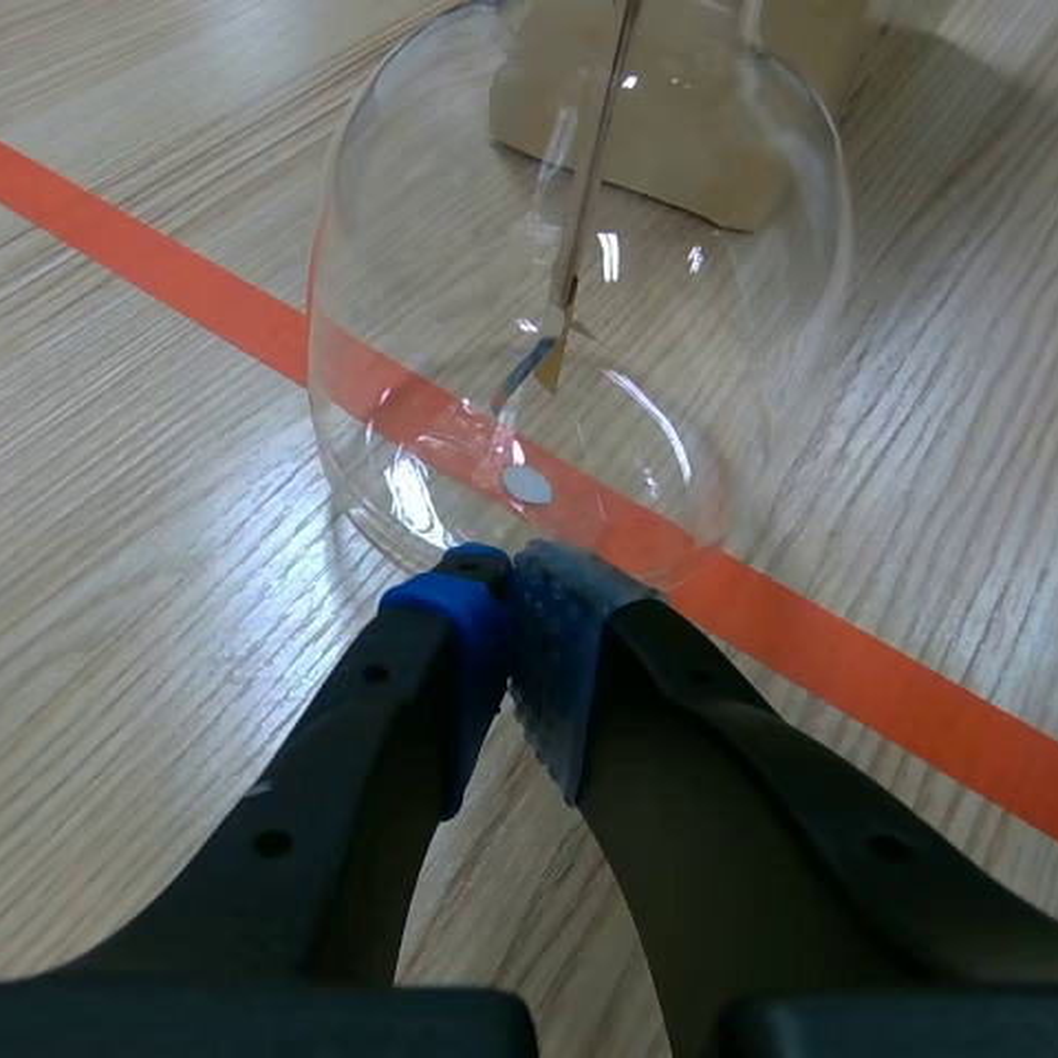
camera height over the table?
15.3 cm

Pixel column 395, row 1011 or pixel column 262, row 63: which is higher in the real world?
pixel column 395, row 1011

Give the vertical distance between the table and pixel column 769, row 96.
3.7 cm

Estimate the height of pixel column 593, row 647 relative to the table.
6.3 cm

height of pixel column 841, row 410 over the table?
0.0 cm

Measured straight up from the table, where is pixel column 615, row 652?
6.5 cm

